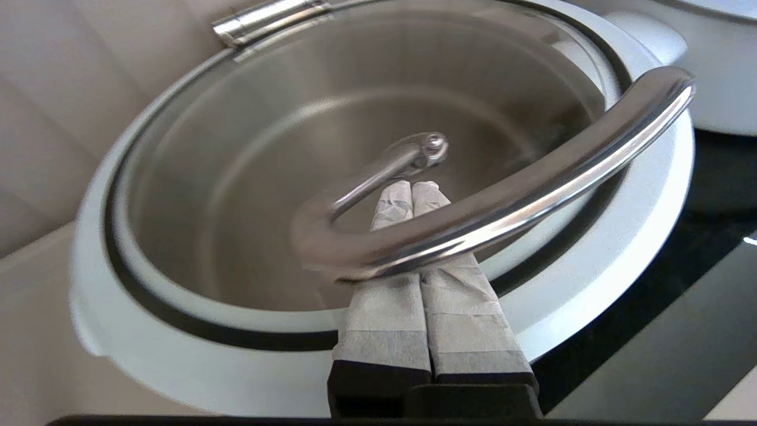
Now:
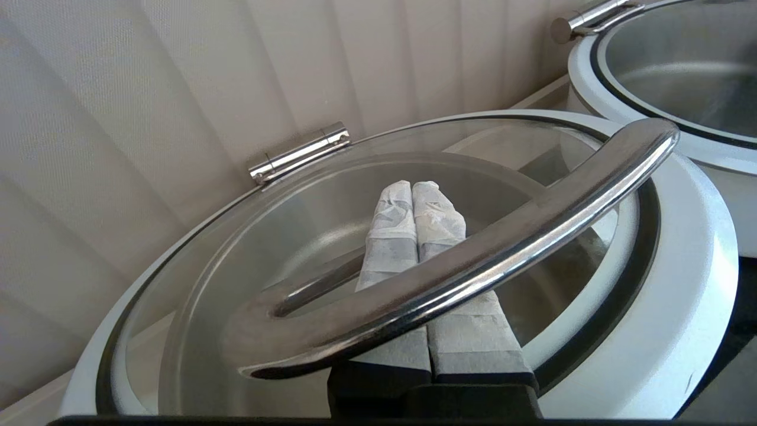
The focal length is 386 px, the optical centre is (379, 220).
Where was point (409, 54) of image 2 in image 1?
out of view
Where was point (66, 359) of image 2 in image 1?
[31, 237]
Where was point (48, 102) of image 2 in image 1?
out of view
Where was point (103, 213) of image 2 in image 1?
[51, 70]
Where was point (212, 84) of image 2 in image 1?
out of view
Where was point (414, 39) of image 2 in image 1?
out of view
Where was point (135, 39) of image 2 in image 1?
out of view
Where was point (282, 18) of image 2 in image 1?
out of view
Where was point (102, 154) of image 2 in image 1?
out of view
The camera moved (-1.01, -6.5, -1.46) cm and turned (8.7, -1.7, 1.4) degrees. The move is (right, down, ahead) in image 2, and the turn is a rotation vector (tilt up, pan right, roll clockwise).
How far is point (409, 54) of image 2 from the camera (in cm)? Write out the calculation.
Same point in image 1: out of view, so can't triangulate
Depth by eye ≈ 44.6 cm
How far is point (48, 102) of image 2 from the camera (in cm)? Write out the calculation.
Same point in image 1: out of view, so can't triangulate
Depth by eye ≈ 30.4 cm
